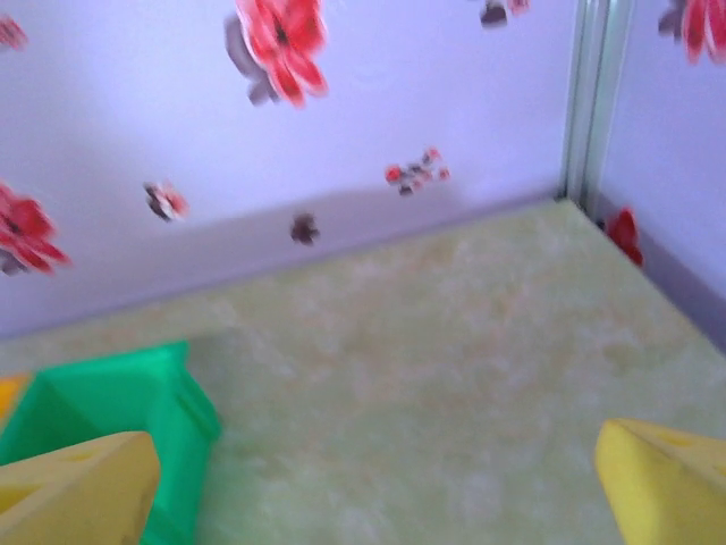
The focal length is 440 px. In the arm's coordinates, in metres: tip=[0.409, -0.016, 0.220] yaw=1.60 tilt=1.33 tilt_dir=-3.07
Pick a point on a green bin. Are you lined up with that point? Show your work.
Green bin: pixel (142, 391)
Going straight down, the gripper lands: below the picture
Error right in the picture ≈ -0.208 m
Error up in the picture ≈ 0.158 m
Picture right, in the arm's axes = (cos(yaw), sin(yaw)) = (cos(1.60), sin(1.60)) = (-0.029, 1.000)
Picture up, in the arm's axes = (-sin(yaw), cos(yaw)) = (-1.000, -0.029)
Move = error right * picture right + error up * picture up = -0.208 * (-0.029, 1.000) + 0.158 * (-1.000, -0.029) = (-0.152, -0.213) m
New position = tip + move = (0.409, -0.016) + (-0.152, -0.213) = (0.257, -0.229) m
Distance to move = sqrt((-0.152)^2 + (-0.213)^2) = 0.262 m
Lined up (within 0.02 m)? 0.262 >= 0.02, so no
